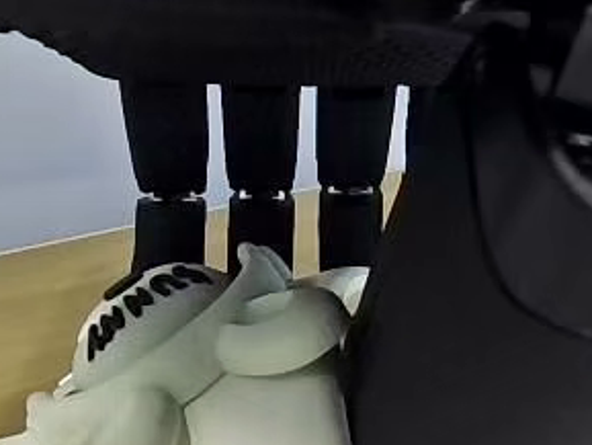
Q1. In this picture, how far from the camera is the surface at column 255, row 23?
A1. 63 millimeters

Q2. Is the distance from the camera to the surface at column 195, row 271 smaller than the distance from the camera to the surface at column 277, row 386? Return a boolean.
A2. false

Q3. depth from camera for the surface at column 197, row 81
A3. 90 millimeters

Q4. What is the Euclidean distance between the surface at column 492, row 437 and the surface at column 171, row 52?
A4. 61 millimeters

